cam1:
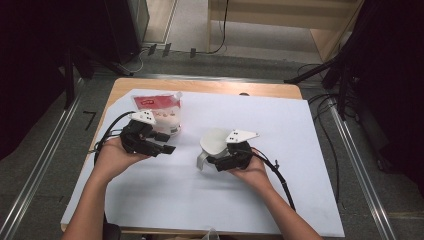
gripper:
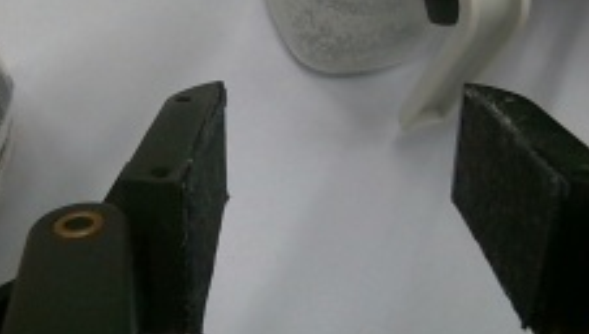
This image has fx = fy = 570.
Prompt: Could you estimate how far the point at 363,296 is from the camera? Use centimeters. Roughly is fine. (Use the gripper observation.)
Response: 22 cm

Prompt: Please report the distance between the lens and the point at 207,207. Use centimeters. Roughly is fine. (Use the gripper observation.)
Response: 9 cm

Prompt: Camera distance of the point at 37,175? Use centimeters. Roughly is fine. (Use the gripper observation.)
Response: 21 cm

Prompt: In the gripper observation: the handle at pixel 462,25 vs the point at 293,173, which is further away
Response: the point at 293,173

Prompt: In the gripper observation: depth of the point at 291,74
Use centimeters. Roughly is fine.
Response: 24 cm

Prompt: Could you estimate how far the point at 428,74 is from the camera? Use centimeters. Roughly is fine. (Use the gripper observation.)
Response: 20 cm

